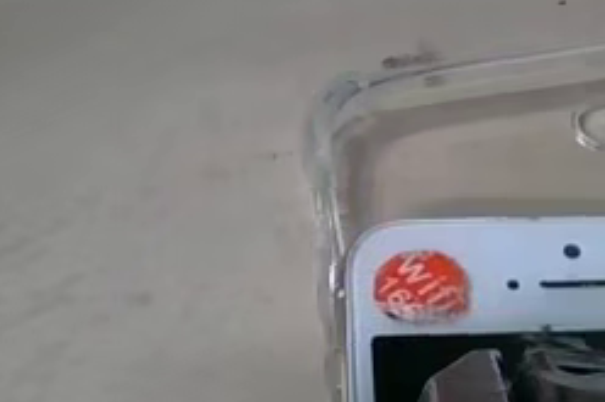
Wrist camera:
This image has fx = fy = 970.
How wide is the small round red sticker @ 418,283 where the fingers would close on it (cm)? Tell me briefly.
Answer: Edge to edge, the small round red sticker @ 418,283 spans 1.2 cm.
From where this photo was taken, how far away is the small round red sticker @ 418,283 (cm)? Tell me briefly.
Answer: Along the camera's viewing axis, the small round red sticker @ 418,283 is 11.8 cm out.
